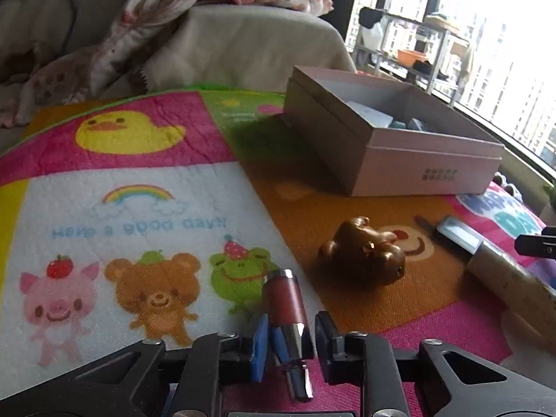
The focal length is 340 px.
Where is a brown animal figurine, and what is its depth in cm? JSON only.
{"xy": [362, 251], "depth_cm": 20.5}
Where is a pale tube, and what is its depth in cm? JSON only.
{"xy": [515, 287], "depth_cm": 21.4}
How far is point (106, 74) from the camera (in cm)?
42.7
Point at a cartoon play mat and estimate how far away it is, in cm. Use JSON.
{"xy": [142, 191], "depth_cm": 24.6}
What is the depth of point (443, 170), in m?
0.31
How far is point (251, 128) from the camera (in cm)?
37.4
